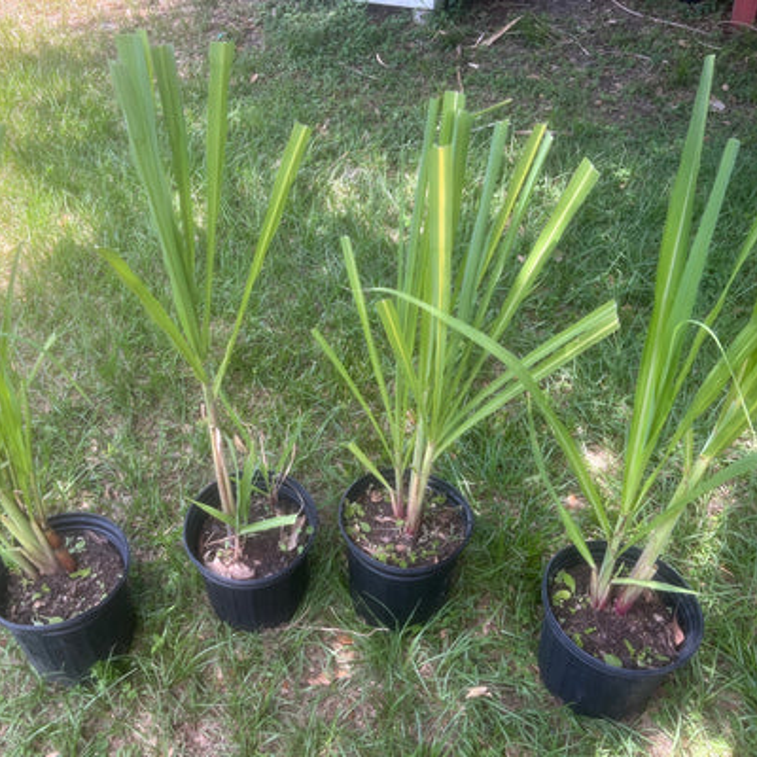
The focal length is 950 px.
1. What's the distance to the black plastic pot at (598,674) from the camera position, in mm? Just the number.
942
2. Tell me the distance between the camera and the spot at pixel (326,549). [mm] Just the number.
1154
3. Checking: how far is the pot rim at (667,597) from my camera right now, in mm? Just the number.
996
4. What is the distance between the black plastic pot at (598,674) and the pot rim at (667,597), measured point to point, in mm? Just the number.
122
